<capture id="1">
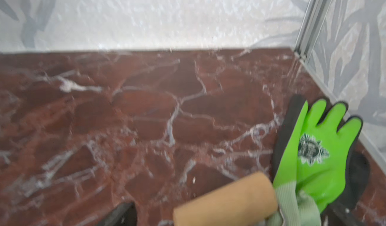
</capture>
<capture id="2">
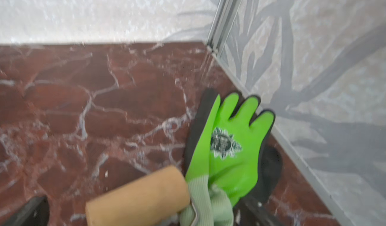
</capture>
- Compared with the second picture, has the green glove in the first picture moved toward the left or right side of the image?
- Right
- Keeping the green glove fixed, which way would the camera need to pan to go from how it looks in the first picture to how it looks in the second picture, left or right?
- Right
